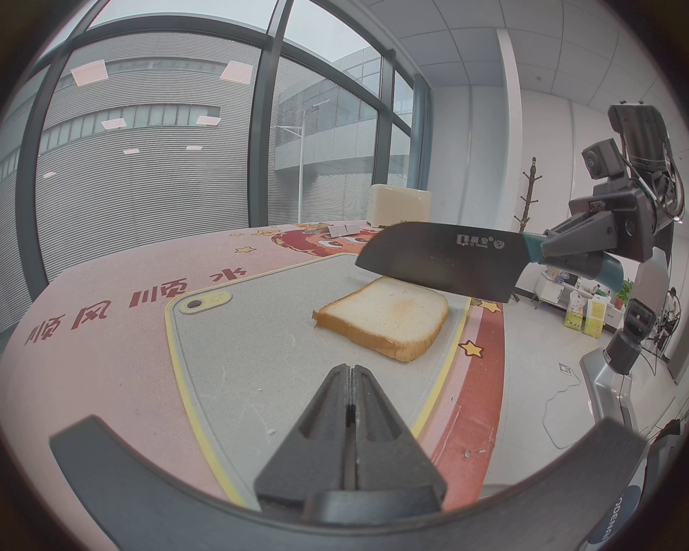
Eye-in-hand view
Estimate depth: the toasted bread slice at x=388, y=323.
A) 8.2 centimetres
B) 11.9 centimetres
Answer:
B
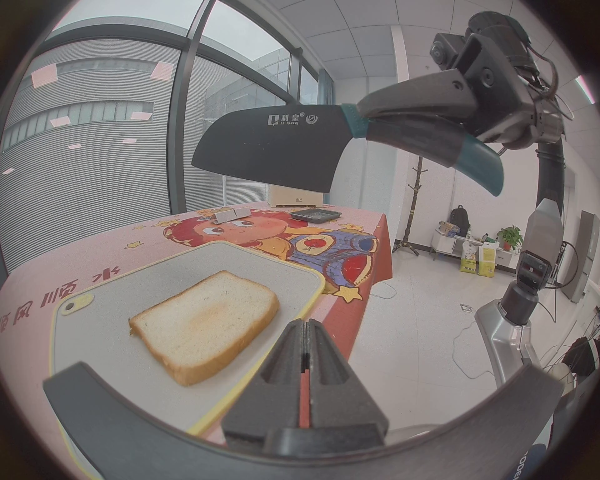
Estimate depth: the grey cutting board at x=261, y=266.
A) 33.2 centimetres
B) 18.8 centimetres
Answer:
B
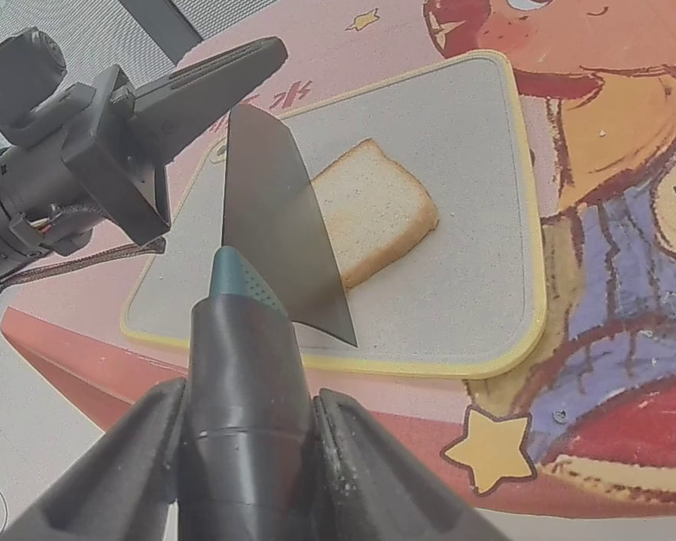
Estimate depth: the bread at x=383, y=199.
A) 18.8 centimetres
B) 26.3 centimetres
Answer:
A
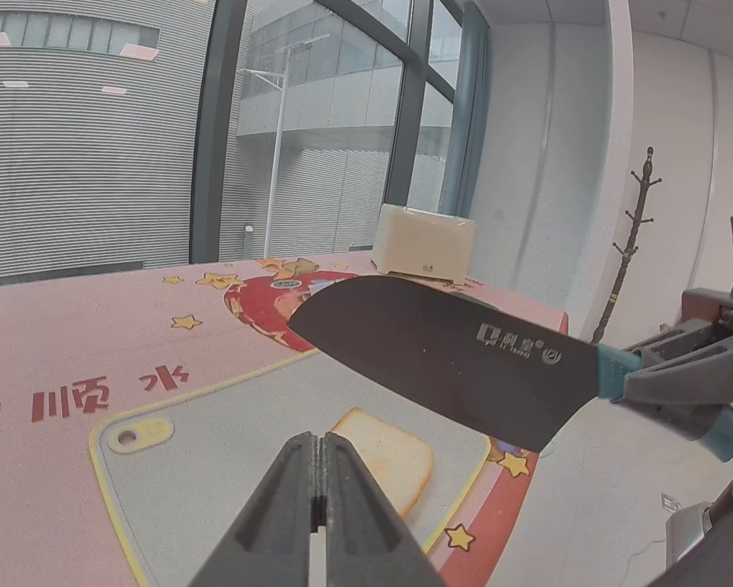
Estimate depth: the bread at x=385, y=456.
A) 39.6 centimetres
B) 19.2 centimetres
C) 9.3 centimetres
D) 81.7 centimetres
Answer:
B
